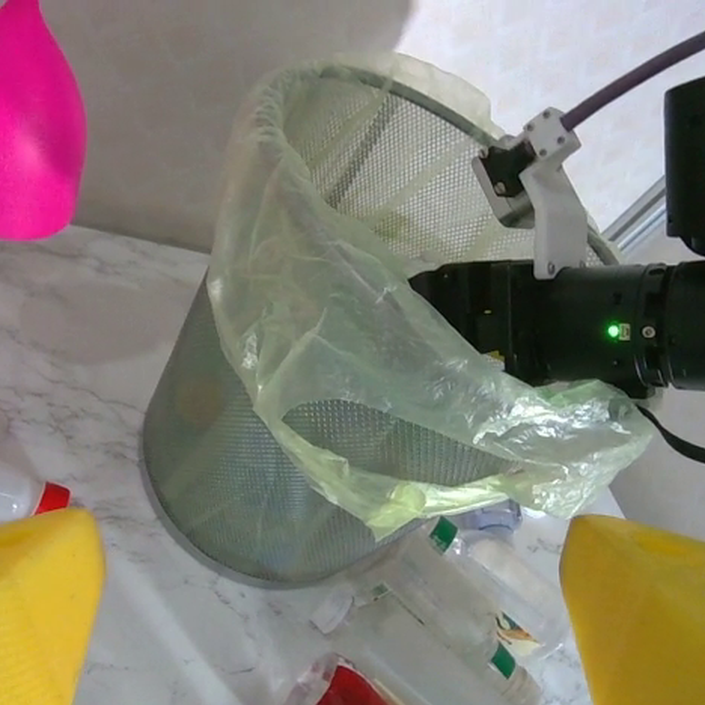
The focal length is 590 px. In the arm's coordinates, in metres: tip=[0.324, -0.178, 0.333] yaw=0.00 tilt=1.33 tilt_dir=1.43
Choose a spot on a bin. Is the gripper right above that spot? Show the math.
Bin: at (238, 437)
Spot straight below the gripper: below the picture
Gap right in the picture ≈ 0.043 m
Gap up in the picture ≈ 0.155 m
Picture right, in the arm's axes = (cos(yaw), sin(yaw)) = (cos(0.00), sin(0.00)) = (1.000, 0.000)
Picture up, in the arm's axes = (-sin(yaw), cos(yaw)) = (0.000, 1.000)
Move = gap right · picture right + gap up · picture up = 0.043 · (1.000, 0.000) + 0.155 · (0.000, 1.000) = (0.043, 0.155) m
New position = tip + move = (0.324, -0.178) + (0.043, 0.155) = (0.367, -0.023) m
Distance to move = √(0.043² + 0.155²) = 0.161 m
Lined up (within 0.02 m)? 0.161 ≥ 0.02, so no
